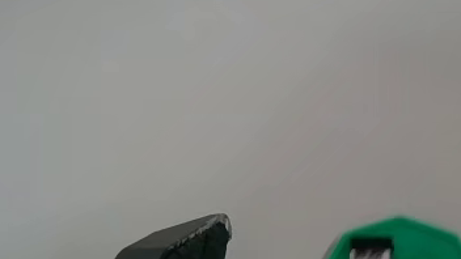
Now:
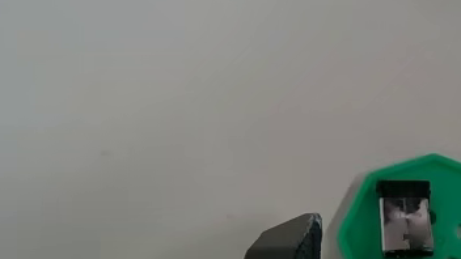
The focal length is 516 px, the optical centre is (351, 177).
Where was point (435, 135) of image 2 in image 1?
[411, 208]
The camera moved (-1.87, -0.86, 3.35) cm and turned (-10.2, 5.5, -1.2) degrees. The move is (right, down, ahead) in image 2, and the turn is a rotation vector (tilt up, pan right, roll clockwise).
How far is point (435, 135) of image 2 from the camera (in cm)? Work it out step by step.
Same point in image 1: (411, 208)
Lens distortion: small
With the camera's turn undone = (411, 208) rotated by (10.2, -5.5, 1.2) degrees = (362, 117)
Parallax in x = 362 - 435 = -73 px
Pixels from centre = 362 - 351 = 11 px
Depth = (focal length * move right - pixels from centre * move ahead) / parallax = (516 * (-1.87) - 11 * 3.35) / (-73) = (-964.92 - 36.85) / (-73) = -1001.77 / (-73) = 13.7 cm
